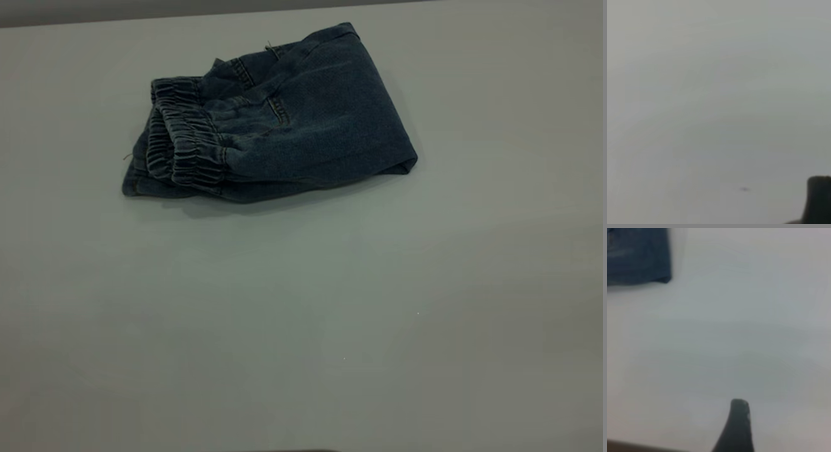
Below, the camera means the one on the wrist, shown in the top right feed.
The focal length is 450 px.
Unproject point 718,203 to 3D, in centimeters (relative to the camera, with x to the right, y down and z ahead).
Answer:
(0.0, 7.6, 38.1)

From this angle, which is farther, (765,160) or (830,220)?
(765,160)

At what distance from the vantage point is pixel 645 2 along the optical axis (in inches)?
19.31

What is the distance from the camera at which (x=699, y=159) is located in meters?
0.401

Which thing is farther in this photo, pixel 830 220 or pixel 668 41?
pixel 668 41

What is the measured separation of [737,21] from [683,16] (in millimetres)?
56

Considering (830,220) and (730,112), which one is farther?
(730,112)

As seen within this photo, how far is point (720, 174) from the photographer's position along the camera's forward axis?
392 millimetres

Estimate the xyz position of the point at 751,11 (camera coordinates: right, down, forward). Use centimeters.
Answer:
(3.4, -10.5, 47.5)

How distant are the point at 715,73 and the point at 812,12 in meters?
0.125

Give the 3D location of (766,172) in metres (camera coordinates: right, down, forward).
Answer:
(0.041, 0.052, 0.389)

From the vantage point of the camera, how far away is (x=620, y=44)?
1.537 ft

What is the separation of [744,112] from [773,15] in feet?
0.389

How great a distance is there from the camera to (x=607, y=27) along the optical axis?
48.0 centimetres

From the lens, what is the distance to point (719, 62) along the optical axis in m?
0.448

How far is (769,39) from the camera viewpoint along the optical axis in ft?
1.496

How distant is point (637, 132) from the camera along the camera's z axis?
0.420 metres

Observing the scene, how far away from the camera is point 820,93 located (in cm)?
42.1

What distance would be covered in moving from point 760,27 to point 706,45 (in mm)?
58

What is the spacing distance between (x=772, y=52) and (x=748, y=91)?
2.01 inches

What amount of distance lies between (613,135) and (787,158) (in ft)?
0.512
